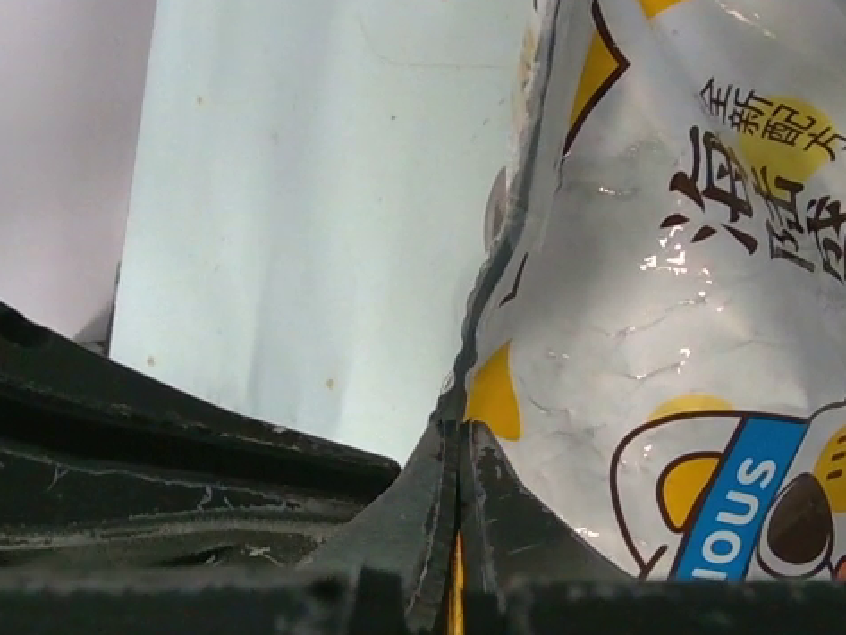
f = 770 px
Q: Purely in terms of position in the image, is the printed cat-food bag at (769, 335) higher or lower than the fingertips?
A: higher
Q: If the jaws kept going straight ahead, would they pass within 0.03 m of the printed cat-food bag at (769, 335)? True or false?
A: false
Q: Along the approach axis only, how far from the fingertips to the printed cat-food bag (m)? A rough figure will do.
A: 0.03 m
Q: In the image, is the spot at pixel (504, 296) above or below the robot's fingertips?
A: above
